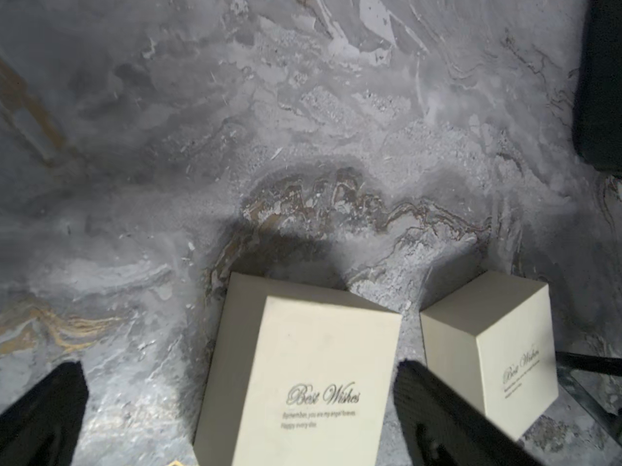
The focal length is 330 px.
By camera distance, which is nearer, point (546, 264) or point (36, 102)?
point (36, 102)

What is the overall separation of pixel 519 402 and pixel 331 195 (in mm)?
175

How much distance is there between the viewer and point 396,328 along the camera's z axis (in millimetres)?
175

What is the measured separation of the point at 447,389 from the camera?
9.2cm

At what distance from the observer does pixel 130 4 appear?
11.5 centimetres

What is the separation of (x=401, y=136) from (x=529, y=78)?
0.150 m

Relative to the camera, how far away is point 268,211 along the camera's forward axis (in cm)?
16.5

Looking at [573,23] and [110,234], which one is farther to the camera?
[573,23]

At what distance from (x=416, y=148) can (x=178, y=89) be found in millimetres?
154

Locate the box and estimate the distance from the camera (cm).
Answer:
(304,401), 14.6 cm

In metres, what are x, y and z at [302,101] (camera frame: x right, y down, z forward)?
(-0.005, -0.065, 0.169)

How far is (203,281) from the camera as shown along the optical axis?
0.150 metres

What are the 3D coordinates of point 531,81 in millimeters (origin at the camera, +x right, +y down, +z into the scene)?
(170, -115, 293)

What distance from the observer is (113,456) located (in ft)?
0.445

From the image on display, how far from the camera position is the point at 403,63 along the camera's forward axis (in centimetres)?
20.8

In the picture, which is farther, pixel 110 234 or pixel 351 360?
pixel 351 360

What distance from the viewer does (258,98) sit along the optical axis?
0.506 ft

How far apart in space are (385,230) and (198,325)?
0.123 metres
